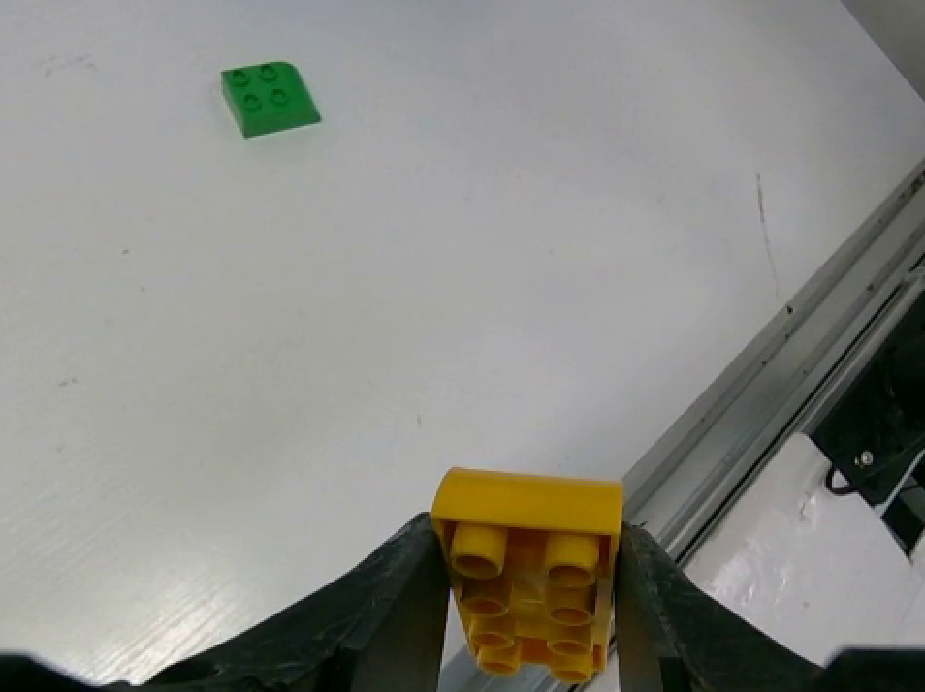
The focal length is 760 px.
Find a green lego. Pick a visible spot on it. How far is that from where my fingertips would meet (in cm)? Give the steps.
Where the fingertips would meet: pixel (529, 538), depth ≈ 14.9 cm
Green lego: pixel (270, 97), depth ≈ 42.9 cm
Forward = object depth - fingertip depth = 42.9 - 14.9 = 28.0 cm
Right of the fingertips ≈ -15.8 cm
Down from the fingertips ≈ -21.8 cm
Total distance = sqrt(forward^2 + right^2 + down^2) = sqrt(28.0^2 + (-15.8)^2 + (-21.8)^2) = 38.8 cm
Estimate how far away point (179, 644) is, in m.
0.368
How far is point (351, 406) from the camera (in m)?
0.425
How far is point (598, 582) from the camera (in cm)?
13.8
